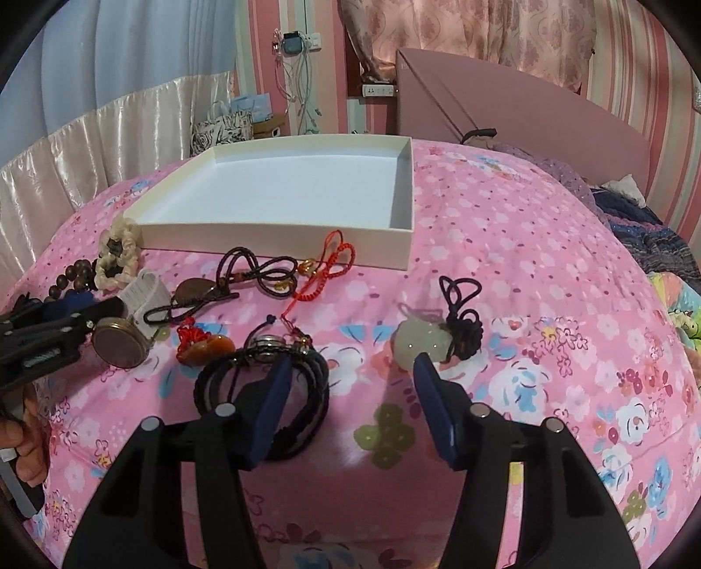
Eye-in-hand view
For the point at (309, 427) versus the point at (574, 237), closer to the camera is the point at (309, 427).
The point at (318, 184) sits 29.9 cm from the camera.
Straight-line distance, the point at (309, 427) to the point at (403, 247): 13.0 cm.
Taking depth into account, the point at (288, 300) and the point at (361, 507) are 13.2 cm apart.
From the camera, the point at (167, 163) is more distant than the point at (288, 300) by 48.7 cm.
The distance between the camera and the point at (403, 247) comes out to 18.5 cm.
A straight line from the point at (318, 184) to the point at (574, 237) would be 30.4 cm long.
